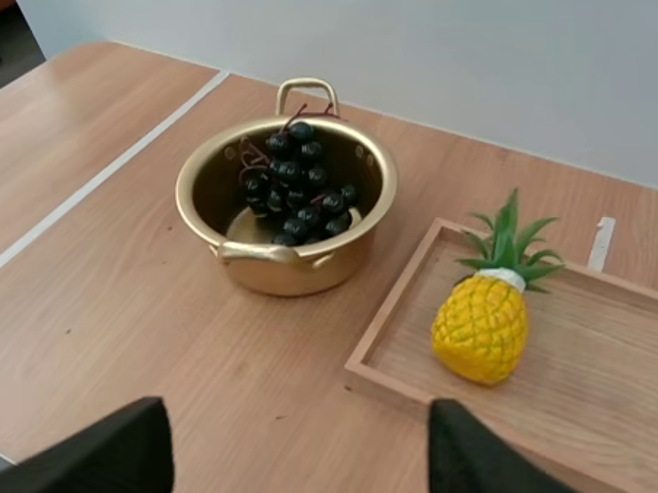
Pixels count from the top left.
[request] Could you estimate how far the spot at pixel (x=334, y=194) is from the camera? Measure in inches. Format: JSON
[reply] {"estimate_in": 17.6}
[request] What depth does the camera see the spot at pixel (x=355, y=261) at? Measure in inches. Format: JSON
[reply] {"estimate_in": 17.0}
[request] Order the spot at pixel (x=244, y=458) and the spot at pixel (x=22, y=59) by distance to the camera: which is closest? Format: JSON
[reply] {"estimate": "spot at pixel (x=244, y=458)"}
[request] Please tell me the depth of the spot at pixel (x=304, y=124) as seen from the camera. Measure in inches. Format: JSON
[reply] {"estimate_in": 18.8}
